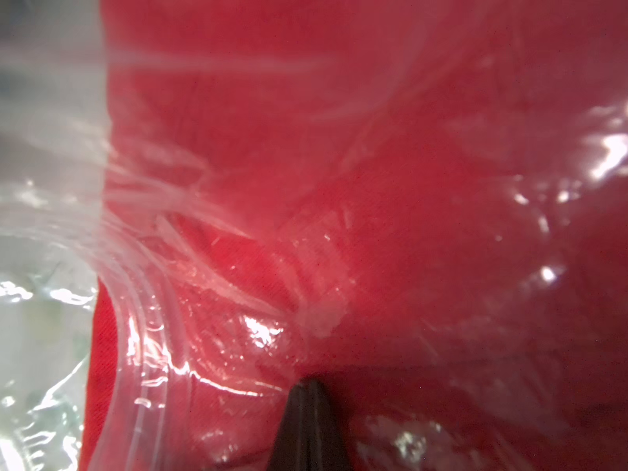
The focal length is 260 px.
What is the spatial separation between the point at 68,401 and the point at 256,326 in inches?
4.24

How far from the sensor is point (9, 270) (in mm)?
133

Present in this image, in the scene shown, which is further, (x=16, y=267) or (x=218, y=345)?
(x=16, y=267)

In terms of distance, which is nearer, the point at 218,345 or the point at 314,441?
the point at 314,441

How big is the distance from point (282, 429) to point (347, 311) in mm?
40

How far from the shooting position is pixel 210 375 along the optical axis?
3.82 inches

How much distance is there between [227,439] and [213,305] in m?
0.045

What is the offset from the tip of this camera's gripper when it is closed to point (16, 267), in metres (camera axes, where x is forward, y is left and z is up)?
(0.039, 0.155, 0.038)

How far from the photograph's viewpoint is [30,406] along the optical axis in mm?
121

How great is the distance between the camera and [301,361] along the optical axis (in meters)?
0.094

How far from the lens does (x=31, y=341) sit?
0.126m

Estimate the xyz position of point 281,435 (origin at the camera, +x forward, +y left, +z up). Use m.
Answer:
(0.068, 0.009, -0.049)

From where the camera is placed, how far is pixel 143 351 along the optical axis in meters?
0.104

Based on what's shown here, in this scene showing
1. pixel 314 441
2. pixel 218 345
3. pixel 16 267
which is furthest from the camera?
pixel 16 267

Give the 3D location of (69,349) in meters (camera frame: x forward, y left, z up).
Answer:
(0.123, 0.121, -0.052)

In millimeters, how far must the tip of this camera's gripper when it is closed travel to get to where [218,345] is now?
36

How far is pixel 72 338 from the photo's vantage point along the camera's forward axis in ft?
0.406

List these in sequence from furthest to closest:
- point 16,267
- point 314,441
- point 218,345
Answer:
point 16,267 → point 218,345 → point 314,441

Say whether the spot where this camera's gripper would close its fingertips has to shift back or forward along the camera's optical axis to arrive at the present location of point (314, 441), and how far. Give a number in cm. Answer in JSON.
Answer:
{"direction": "back", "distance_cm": 2.7}

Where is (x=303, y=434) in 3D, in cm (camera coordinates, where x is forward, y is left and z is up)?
(6.9, 0.3, -4.9)

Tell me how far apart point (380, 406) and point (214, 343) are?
6.3 cm

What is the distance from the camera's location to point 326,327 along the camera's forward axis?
94 mm

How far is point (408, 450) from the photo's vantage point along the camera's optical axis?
86 mm

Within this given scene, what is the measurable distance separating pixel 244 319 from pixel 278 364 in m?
0.020

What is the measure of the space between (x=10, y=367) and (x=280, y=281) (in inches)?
5.99
